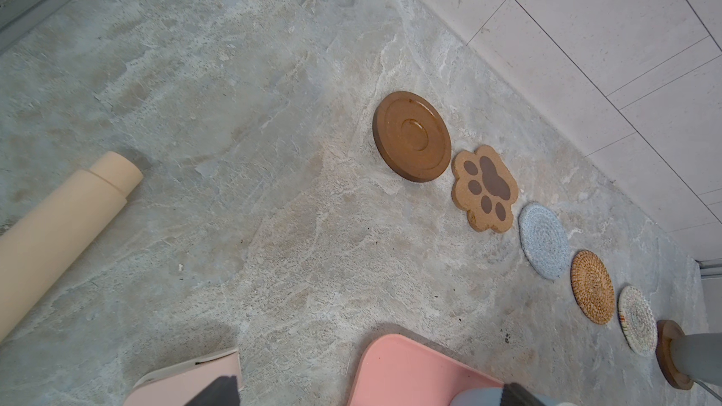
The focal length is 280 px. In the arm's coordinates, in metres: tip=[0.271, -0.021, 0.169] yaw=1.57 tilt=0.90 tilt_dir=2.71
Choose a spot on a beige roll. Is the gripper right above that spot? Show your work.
Beige roll: at (42, 247)
Where the gripper would land: (282, 349)
Offset right in the picture ~ -0.146 m
Offset up in the picture ~ 0.059 m
Picture right, in the arm's axes = (cos(yaw), sin(yaw)) = (cos(1.57), sin(1.57)) = (0.001, 1.000)
Picture up, in the arm's axes = (-sin(yaw), cos(yaw)) = (-1.000, 0.001)
Move = offset right * picture right + offset up * picture up = -0.146 * (0.001, 1.000) + 0.059 * (-1.000, 0.001) = (-0.059, -0.146) m
Goal = tip + move = (0.271, -0.021) + (-0.059, -0.146) = (0.212, -0.167) m
Length of the move = sqrt((-0.059)**2 + (-0.146)**2) = 0.157 m
Lined up (within 0.02 m)? 0.157 >= 0.02, so no
